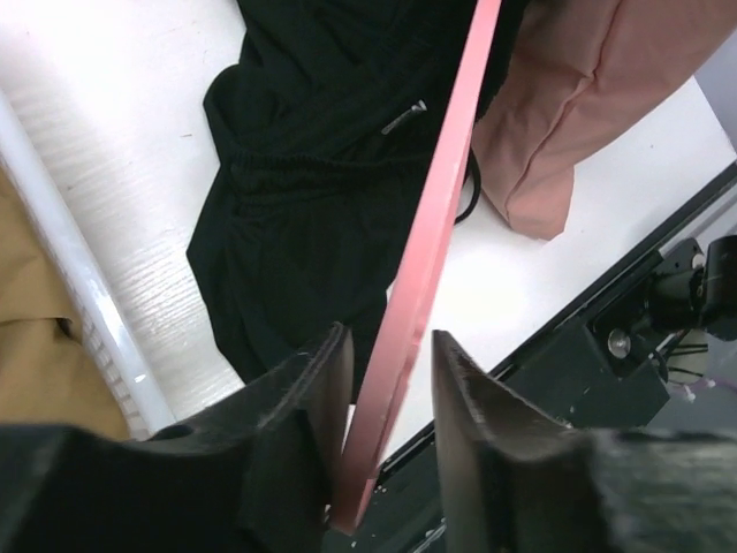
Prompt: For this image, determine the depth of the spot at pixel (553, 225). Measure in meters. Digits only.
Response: 0.468

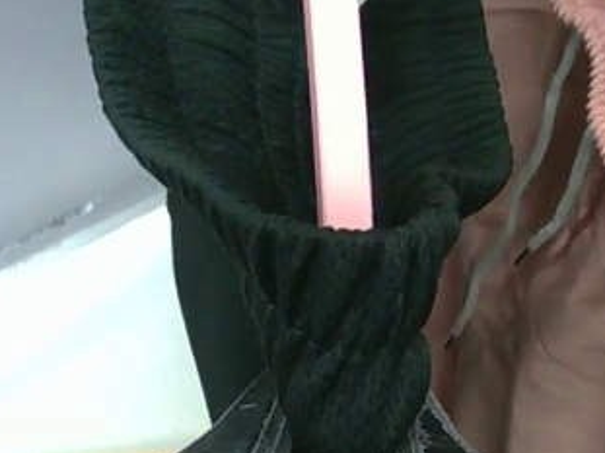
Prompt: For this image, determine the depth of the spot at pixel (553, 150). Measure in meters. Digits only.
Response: 0.323

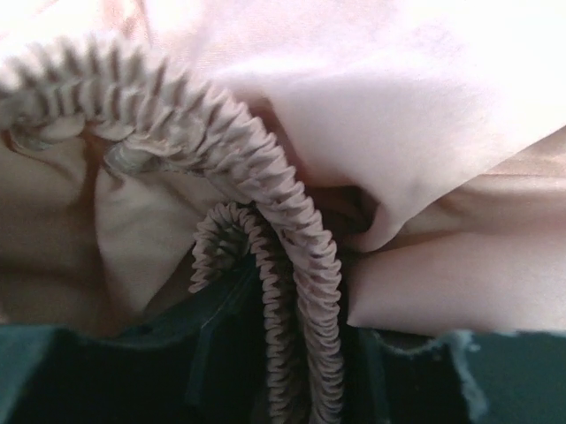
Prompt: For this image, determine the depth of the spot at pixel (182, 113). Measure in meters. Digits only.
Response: 0.086

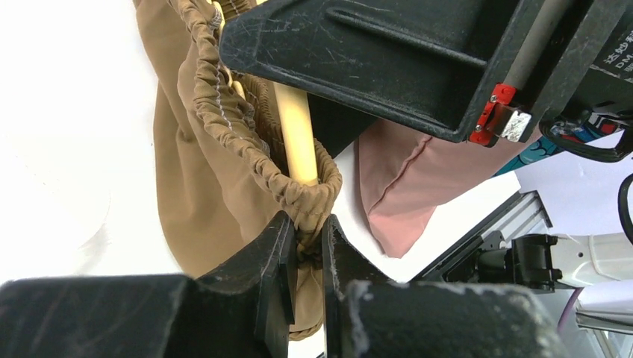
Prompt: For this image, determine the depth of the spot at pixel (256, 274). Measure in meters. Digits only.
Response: 0.078

